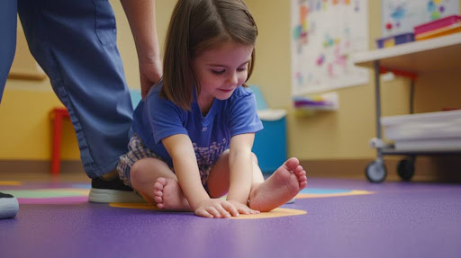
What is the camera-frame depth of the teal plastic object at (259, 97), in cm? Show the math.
Opposite edges: (253, 85), (263, 110)
True size parallel to the image plane ~ 18.3 cm
Size in the image = sqrt((263 - 253)**2 + (110 - 85)**2) = 27 px
Focal length ~ 480 px
Depth = focal length * true size / size in the image = 480 * 18.3 / 27 = 325.3 cm
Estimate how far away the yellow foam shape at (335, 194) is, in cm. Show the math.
Opposite edges: (296, 196), (374, 192)
True size parallel to the image plane ~ 20.7 cm
Size in the image = sqrt((374 - 296)**2 + (196 - 192)**2) = 78 px
Depth = focal length * true size / size in the image = 480 * 20.7 / 78 = 127.4 cm
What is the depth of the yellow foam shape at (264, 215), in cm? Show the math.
Opposite edges: (231, 218), (305, 211)
True size parallel to the image plane ~ 12.3 cm
Size in the image = sqrt((305 - 231)**2 + (218 - 211)**2) = 74 px
Depth = focal length * true size / size in the image = 480 * 12.3 / 74 = 79.8 cm
